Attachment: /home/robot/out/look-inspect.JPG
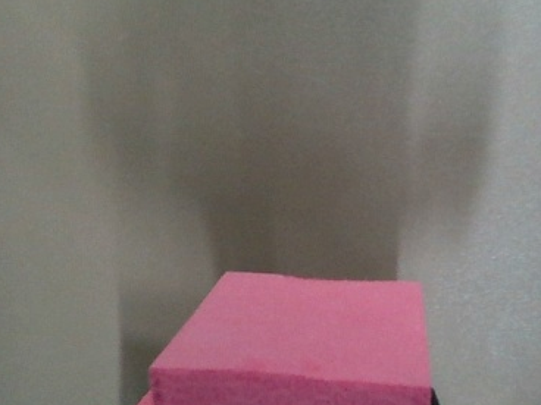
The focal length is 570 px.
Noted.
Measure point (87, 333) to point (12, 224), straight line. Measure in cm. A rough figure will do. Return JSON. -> {"value_cm": 6}
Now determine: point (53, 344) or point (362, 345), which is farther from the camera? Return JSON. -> {"value": "point (53, 344)"}
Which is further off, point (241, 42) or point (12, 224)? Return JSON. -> {"value": "point (12, 224)"}
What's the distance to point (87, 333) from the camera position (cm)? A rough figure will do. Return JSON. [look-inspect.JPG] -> {"value_cm": 25}
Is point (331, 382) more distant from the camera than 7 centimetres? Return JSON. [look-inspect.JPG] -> {"value": true}
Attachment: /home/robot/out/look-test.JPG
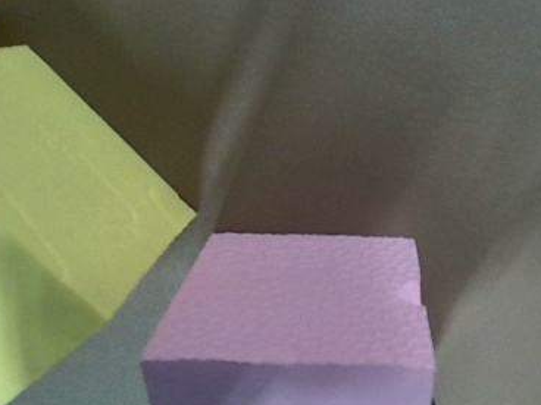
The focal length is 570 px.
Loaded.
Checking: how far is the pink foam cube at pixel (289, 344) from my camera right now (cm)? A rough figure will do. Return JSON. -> {"value_cm": 12}
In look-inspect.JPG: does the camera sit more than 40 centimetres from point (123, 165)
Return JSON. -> {"value": false}
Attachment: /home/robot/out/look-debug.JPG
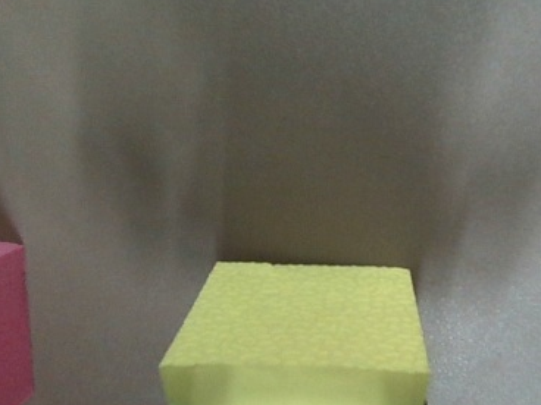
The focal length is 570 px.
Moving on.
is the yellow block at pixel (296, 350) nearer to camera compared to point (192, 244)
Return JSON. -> {"value": true}
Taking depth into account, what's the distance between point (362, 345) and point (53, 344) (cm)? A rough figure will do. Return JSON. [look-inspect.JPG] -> {"value_cm": 17}
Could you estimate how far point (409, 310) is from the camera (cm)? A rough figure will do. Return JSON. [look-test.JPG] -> {"value_cm": 12}
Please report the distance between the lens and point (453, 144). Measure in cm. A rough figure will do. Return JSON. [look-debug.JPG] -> {"value_cm": 16}
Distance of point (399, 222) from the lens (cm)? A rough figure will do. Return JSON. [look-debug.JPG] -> {"value_cm": 17}
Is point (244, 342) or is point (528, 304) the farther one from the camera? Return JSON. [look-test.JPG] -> {"value": "point (528, 304)"}
